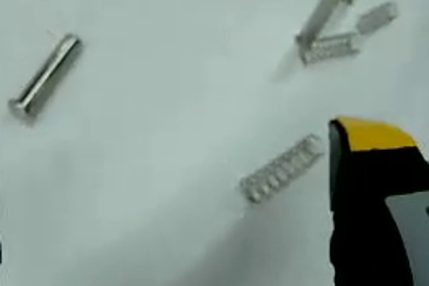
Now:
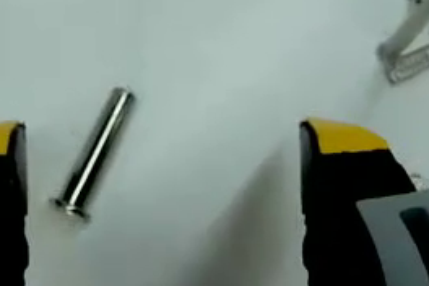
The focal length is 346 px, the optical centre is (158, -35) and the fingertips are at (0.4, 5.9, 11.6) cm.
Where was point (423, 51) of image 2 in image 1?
[343, 38]
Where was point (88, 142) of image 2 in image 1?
[42, 66]
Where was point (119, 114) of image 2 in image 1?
[68, 52]
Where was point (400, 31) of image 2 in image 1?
[313, 16]
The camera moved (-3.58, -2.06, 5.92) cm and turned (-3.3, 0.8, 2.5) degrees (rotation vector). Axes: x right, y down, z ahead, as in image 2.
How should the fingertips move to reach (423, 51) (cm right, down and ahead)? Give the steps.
In image 1: (343, 38)
Lens distortion: too large to triangulate
Depth ≈ 17.0 cm
Right of the camera ≈ 17.1 cm
Down from the camera ≈ 5.5 cm
From the fingertips = (right, down, depth) − fingertips = (17.1, 5.5, 17.0) − (0.4, 5.9, 11.6) = (16.7, -0.4, 5.4) cm
Would closing now pinch that exact spot? no
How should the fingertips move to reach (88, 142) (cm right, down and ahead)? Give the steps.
In image 1: (42, 66)
Lens distortion: too large to triangulate
Depth ≈ 12.2 cm
Right of the camera ≈ -2.8 cm
Down from the camera ≈ 7.0 cm
From the fingertips = (right, down, depth) − fingertips = (-2.8, 7.0, 12.2) − (0.4, 5.9, 11.6) = (-3.2, 1.1, 0.6) cm
Would closing now pinch that exact spot? maybe
